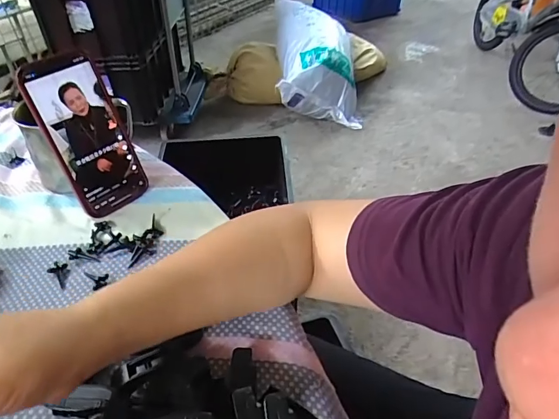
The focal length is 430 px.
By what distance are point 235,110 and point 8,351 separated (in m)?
2.196

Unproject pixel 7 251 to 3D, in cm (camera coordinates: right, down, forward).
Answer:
(-26.7, 4.1, 39.5)

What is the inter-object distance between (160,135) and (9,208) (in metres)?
1.657

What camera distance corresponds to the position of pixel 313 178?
6.108 ft

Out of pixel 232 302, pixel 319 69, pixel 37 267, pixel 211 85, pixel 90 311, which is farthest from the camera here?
pixel 211 85

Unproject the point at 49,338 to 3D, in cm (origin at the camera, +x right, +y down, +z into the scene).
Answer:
(-11.6, 6.5, 20.6)

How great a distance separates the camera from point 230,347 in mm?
326

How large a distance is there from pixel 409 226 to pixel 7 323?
0.243 meters

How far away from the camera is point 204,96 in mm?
2377

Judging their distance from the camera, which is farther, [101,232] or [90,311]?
[101,232]

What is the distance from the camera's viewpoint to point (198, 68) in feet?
7.493

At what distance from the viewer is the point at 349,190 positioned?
1803 millimetres

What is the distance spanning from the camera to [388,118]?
2199 millimetres

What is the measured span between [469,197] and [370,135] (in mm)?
1844

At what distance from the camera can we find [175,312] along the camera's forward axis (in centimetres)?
27.2

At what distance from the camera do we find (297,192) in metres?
1.791

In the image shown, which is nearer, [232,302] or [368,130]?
[232,302]

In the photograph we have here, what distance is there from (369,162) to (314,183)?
10.53 inches

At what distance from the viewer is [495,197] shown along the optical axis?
0.268 m

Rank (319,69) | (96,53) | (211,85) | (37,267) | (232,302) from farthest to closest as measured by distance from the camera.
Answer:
(211,85) → (319,69) → (96,53) → (37,267) → (232,302)

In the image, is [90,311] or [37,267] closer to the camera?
[90,311]

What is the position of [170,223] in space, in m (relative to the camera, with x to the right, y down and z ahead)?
(-0.110, 0.014, 0.425)

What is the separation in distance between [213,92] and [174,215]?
2.083 metres
